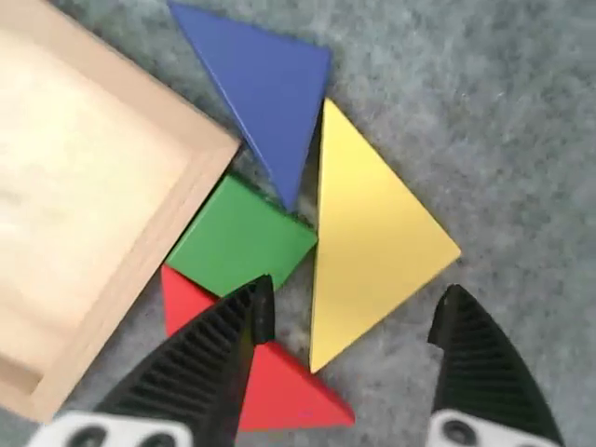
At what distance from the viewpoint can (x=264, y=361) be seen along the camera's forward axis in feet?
0.524

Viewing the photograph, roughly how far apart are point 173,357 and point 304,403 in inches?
3.49

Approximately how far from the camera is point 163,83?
13.5cm

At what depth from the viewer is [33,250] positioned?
14.4cm

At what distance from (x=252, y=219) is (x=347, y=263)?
0.126ft

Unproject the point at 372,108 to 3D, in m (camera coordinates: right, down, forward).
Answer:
(0.028, -0.039, 0.149)

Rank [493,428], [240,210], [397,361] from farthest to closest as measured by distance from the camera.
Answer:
1. [397,361]
2. [240,210]
3. [493,428]

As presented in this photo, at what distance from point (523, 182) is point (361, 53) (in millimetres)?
81

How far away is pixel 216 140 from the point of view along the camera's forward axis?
0.439 feet

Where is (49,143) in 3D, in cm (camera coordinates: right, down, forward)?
(-7.8, -2.4, 13.5)

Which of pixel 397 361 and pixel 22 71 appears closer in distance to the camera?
pixel 22 71

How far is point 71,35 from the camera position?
0.122 m

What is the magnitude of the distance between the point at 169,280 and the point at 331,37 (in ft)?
0.323

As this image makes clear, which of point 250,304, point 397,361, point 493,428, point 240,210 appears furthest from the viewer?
point 397,361

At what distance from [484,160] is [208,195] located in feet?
0.340

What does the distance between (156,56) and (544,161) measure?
0.478 feet

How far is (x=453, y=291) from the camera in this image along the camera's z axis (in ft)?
0.387

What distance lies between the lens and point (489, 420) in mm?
77

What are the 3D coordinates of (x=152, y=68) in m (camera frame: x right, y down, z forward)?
(-0.045, -0.048, 0.135)

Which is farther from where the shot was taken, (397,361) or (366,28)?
(397,361)

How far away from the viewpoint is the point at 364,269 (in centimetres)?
15.4

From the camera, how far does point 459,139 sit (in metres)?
0.157
